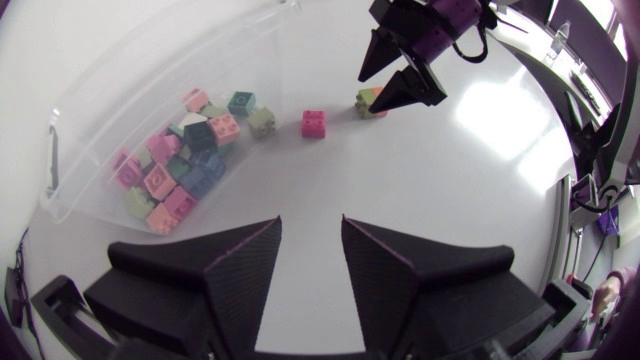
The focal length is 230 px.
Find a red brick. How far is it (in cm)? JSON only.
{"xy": [314, 122], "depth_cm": 29.2}
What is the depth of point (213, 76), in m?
0.15
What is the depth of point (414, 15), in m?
0.18
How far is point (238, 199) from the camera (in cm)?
26.2
